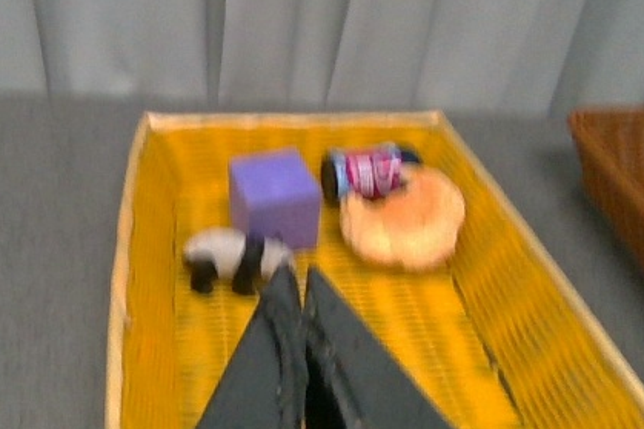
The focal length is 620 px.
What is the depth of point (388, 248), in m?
0.45
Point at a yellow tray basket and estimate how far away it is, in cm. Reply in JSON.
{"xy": [494, 332], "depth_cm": 42.0}
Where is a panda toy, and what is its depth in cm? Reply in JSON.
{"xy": [223, 252], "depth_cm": 43.4}
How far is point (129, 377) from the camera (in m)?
0.32
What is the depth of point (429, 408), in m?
0.07
